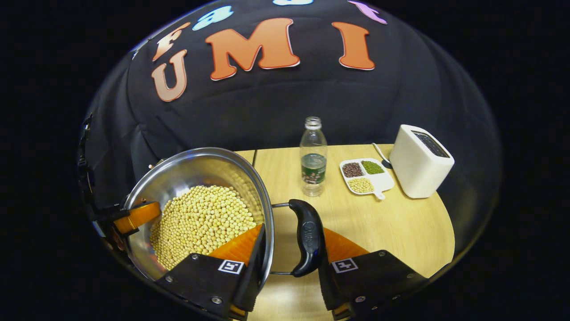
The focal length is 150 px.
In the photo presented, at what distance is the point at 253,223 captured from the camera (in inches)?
6.22

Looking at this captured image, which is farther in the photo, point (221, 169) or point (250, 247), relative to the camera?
point (221, 169)

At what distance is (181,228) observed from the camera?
145 millimetres

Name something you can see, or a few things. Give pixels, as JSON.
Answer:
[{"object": "white toaster", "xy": [420, 160]}, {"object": "bottle", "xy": [312, 155]}, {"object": "divided dish", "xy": [367, 176]}]

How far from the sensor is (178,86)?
38.4cm

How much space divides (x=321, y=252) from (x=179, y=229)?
0.195m

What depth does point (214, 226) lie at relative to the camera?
14.8 cm

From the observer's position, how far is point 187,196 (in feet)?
0.610

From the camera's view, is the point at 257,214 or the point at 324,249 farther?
the point at 257,214

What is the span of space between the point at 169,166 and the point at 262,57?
0.437m

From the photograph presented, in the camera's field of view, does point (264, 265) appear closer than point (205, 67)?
Yes

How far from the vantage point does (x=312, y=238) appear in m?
0.091

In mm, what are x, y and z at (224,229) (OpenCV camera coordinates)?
(-76, 92, 147)

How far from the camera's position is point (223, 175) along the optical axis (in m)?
0.197

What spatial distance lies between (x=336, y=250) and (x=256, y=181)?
9.9cm

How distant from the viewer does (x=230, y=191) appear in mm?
196

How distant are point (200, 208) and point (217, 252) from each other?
11.7 centimetres

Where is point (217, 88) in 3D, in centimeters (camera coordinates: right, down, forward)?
(-25.3, -31.7, 41.9)
